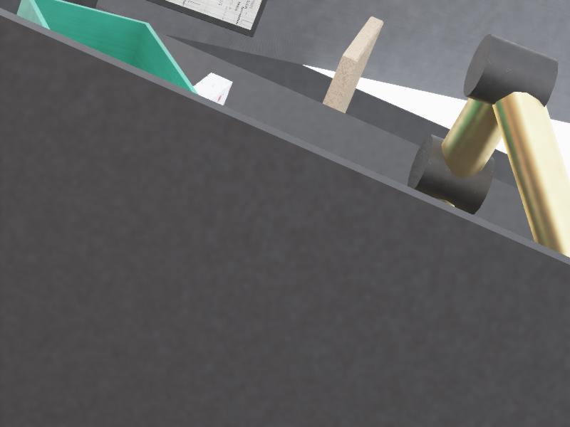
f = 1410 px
Q: How far is the point at <53, 28> located from the point at <506, 178>? I need it in m. Format: JSON
A: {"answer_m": 4.12}
Q: Not the pixel distance, the real one: how far is the point at <310, 193> from the point at <68, 25>? I need it in m. Format: JSON
A: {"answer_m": 0.95}
Q: Could you figure out which of the point at <68, 25> and the point at <506, 178> is farther away? Format: JSON
A: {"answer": "point at <506, 178>"}
